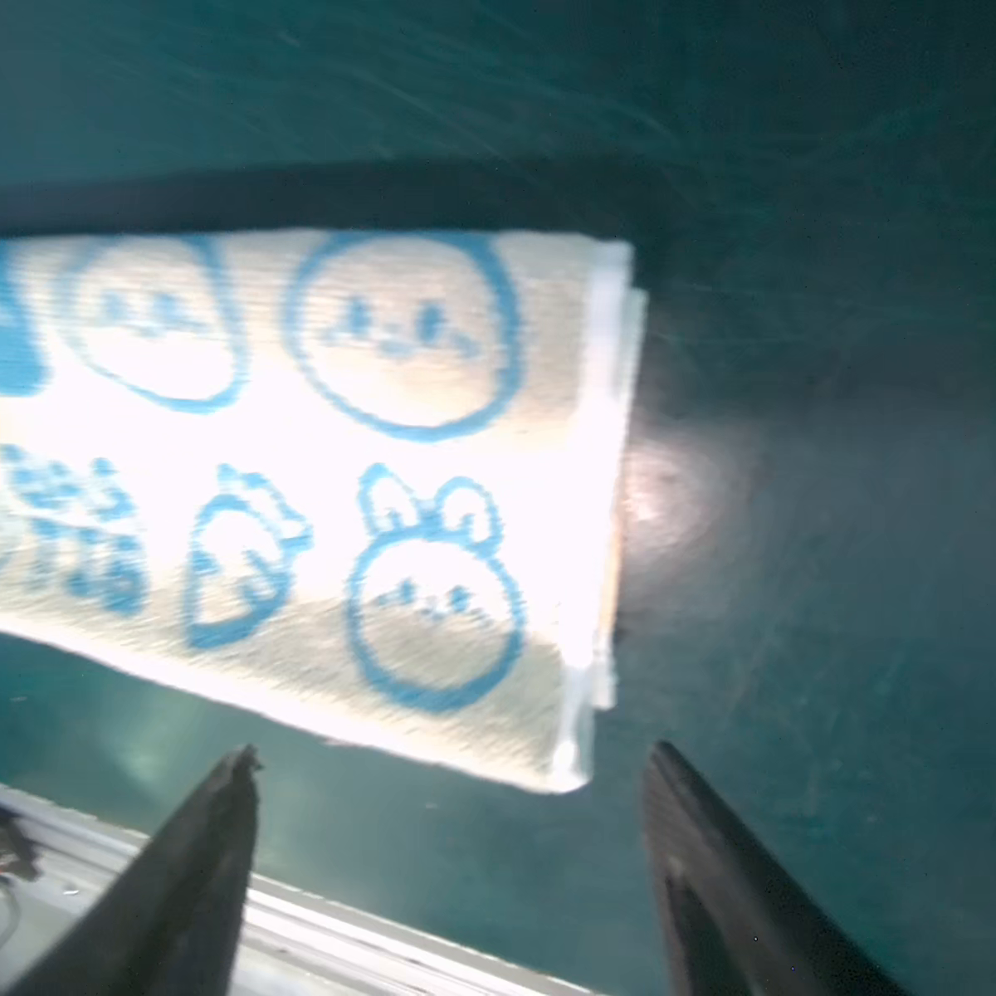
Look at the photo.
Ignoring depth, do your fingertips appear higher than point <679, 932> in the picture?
yes

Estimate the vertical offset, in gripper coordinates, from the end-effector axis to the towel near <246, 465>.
up 2.2 cm

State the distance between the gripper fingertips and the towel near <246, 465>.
8.8 cm

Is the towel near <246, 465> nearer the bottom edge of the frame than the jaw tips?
no

